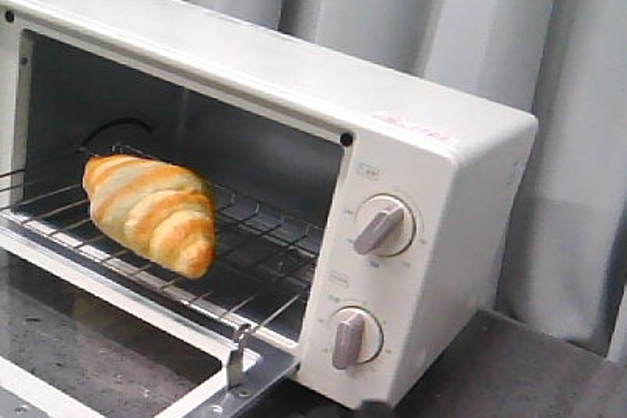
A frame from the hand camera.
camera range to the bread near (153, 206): 49 centimetres
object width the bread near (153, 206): 6 centimetres
